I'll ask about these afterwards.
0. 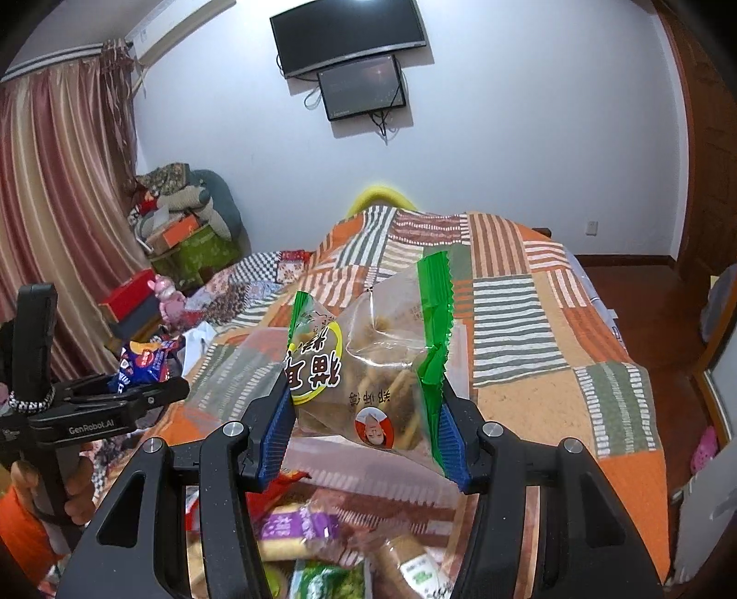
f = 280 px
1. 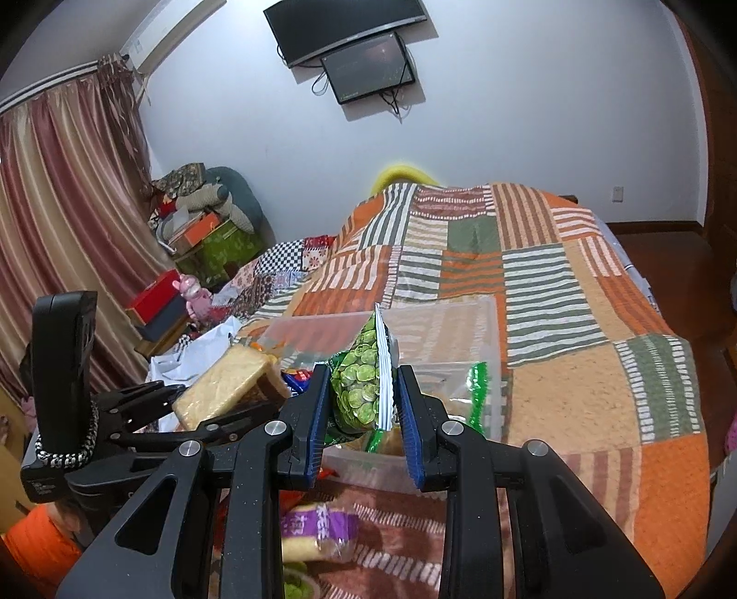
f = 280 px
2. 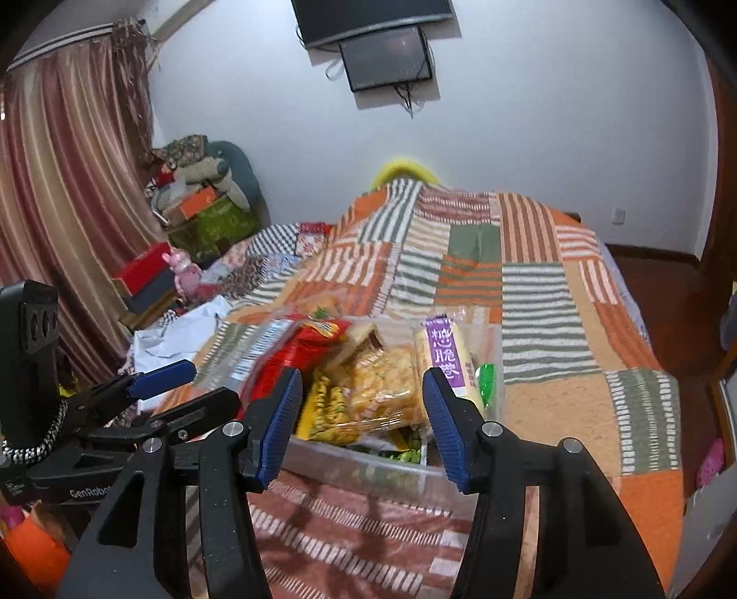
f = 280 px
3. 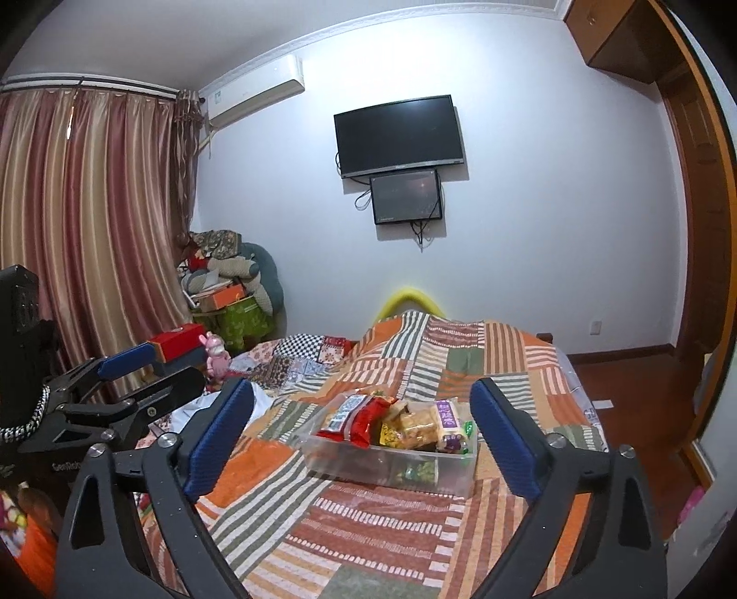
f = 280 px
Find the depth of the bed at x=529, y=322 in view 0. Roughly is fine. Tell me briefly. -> Close to 387 millimeters.
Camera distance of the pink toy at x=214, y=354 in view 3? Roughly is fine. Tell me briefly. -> Looks like 1132 millimeters.
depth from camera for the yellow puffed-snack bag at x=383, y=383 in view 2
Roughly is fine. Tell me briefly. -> 190 millimeters.
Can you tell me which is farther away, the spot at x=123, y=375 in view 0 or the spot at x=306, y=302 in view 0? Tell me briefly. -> The spot at x=123, y=375 in view 0, I'd say.
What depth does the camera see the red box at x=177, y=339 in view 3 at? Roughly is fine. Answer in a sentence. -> That's 1075 millimeters.
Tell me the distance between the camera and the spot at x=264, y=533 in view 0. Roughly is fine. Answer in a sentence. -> That's 139 millimeters.
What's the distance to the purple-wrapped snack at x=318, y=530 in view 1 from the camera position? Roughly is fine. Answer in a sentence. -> The depth is 135 millimeters.
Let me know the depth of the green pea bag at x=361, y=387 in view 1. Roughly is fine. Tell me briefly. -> 106 millimeters.
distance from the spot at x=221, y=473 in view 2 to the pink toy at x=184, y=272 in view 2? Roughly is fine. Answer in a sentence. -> That's roughly 1119 millimeters.
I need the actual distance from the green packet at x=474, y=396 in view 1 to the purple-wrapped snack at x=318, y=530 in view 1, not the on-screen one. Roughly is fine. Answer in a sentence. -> I'd say 137 millimeters.
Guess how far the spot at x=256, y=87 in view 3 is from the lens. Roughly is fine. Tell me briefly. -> 1481 millimeters.
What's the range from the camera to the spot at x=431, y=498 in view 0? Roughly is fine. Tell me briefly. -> Roughly 188 millimeters from the viewpoint.
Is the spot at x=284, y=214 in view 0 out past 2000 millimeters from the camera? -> no
